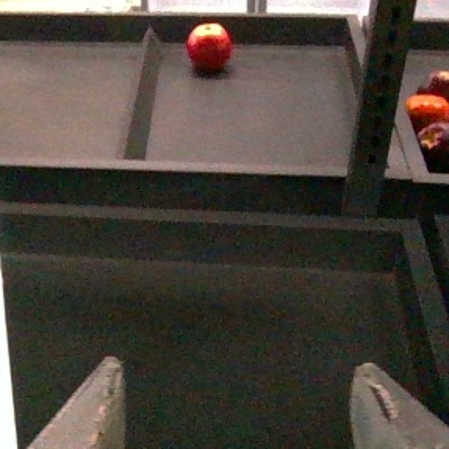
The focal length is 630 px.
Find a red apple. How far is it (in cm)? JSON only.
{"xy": [208, 44], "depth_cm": 133.9}
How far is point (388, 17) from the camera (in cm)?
68.1
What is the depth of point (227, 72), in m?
1.336
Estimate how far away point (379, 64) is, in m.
0.715
